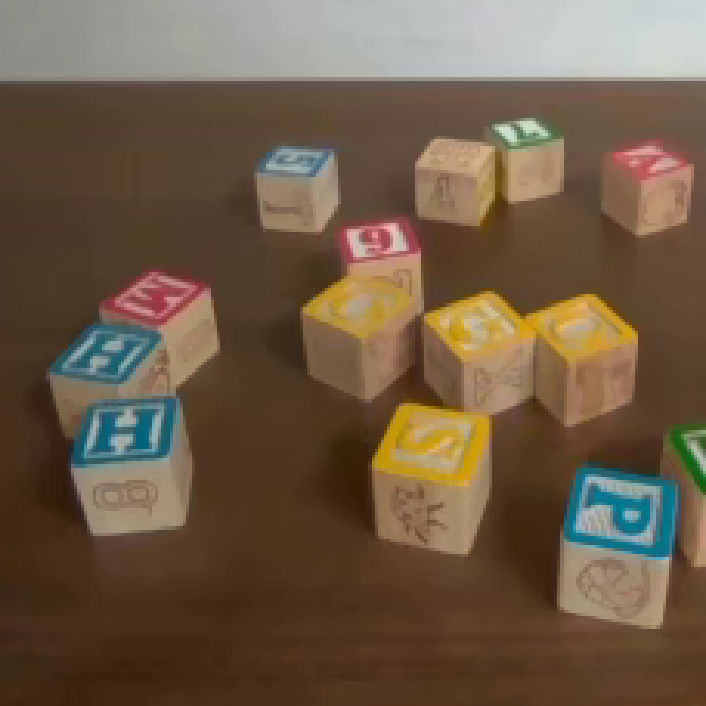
### Suppose two copies of the blue-faced cube at (131, 444) slid sideways at the same speed in opposite directions. Which way, right or left, is the one that exits the photo last going?
[A] left
[B] right
B

### If I want to set a napkin beside the stray cube at (620, 534) on the side facing the blue-faced cube at (131, 444), which side of the stray cube at (620, 534) is that in the image, right or left?
[A] right
[B] left
B

